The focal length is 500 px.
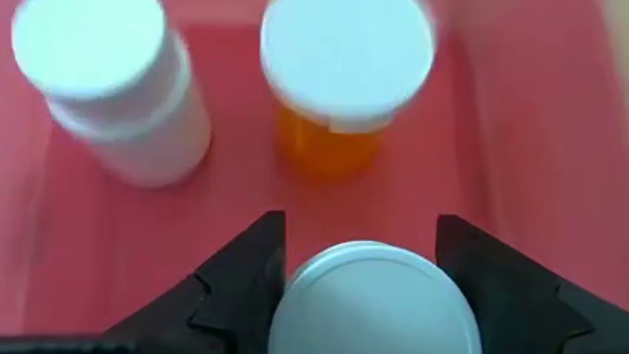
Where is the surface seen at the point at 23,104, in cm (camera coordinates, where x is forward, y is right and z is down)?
(18.7, -11.0, -2.7)

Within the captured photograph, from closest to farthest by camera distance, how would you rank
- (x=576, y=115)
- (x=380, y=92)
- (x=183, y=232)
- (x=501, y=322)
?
(x=501, y=322), (x=380, y=92), (x=576, y=115), (x=183, y=232)

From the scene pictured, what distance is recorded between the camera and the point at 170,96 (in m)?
0.132

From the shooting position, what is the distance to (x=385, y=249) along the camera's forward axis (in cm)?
8.2

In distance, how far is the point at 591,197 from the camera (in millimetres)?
150

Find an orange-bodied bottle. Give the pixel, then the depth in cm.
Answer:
(344, 69), 11.8 cm

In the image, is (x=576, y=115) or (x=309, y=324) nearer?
(x=309, y=324)

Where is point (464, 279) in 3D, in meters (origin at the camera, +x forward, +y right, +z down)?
(0.090, 0.027, 0.019)

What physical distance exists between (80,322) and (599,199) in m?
0.170

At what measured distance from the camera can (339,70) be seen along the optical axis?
118 mm

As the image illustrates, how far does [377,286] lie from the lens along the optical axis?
81 millimetres

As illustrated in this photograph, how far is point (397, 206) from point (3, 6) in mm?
176

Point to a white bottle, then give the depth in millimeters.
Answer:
(107, 69), 113 millimeters

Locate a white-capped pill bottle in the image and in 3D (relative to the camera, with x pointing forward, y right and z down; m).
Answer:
(376, 333), at (0.080, 0.010, 0.025)

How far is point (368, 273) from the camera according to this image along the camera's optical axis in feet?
0.266

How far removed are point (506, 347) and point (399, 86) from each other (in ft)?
0.210

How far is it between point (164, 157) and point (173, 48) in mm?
43

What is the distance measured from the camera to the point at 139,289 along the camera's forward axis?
0.560ft

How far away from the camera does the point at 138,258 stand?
17.3 centimetres

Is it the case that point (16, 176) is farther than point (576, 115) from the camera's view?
Yes
